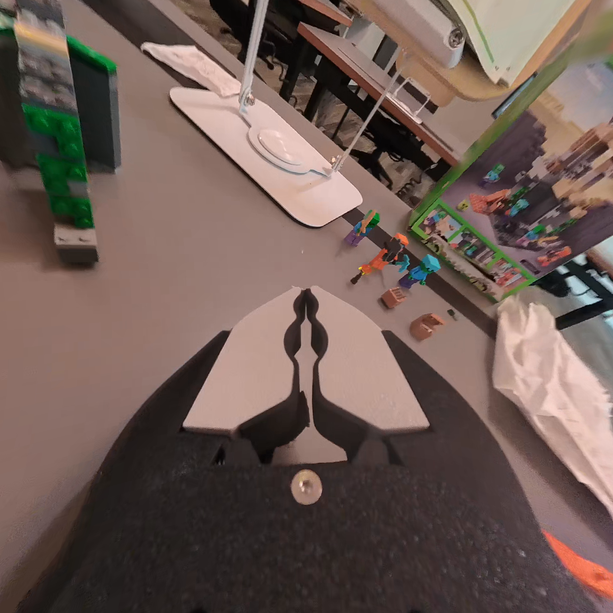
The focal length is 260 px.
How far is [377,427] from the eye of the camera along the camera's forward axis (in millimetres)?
64

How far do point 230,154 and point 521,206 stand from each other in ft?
1.190

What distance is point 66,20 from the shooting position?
0.264 m

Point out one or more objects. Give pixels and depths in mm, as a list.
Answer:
- crumpled white paper bag [544, 381]: 262 mm
- green picture box [517, 205]: 331 mm

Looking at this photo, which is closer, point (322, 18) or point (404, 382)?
point (404, 382)

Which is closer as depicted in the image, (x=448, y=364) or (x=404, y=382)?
(x=404, y=382)

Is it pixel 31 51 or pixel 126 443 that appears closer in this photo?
pixel 126 443

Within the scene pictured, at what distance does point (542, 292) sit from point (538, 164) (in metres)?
3.180

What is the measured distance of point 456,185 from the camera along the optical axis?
0.342m

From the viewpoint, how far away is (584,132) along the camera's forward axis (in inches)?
10.85

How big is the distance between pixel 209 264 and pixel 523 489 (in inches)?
12.53

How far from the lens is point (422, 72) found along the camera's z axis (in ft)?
4.058

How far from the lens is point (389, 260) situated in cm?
28.0

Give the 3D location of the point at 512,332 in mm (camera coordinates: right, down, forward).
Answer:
(263, 33, 329)

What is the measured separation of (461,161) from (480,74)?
16.3 cm

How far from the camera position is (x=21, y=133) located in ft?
0.486

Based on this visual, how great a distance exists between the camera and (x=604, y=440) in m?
0.276

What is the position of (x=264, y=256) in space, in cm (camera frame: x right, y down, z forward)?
(-3.6, -4.3, 22.1)
